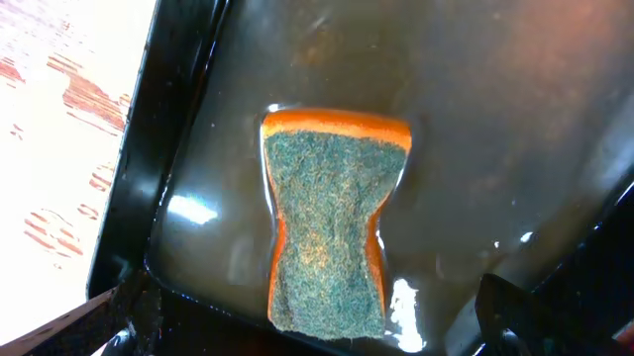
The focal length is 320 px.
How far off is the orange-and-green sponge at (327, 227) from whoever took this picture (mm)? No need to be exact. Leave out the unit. 127
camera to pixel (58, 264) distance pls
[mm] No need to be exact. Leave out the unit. 176
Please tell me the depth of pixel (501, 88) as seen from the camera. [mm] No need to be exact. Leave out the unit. 124
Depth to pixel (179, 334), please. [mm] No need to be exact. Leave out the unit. 151
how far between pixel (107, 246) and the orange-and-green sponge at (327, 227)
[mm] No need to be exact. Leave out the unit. 86
